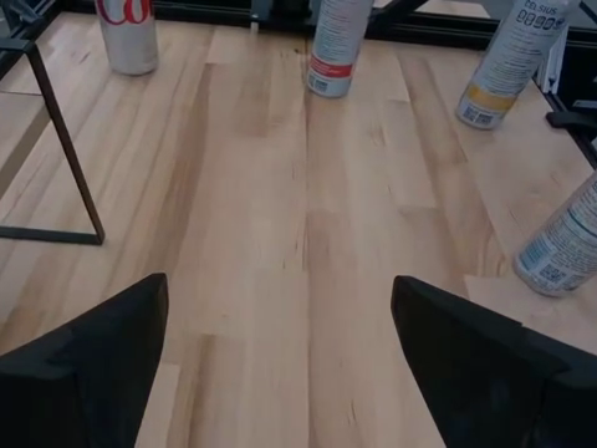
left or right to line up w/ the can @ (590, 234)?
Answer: Right
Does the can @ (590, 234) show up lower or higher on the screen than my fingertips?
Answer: Higher
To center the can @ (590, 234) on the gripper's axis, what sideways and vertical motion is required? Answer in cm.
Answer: 23.7 centimetres right, then 4.9 centimetres down
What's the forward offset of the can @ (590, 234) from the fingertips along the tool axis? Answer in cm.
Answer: Approximately 17.8 centimetres
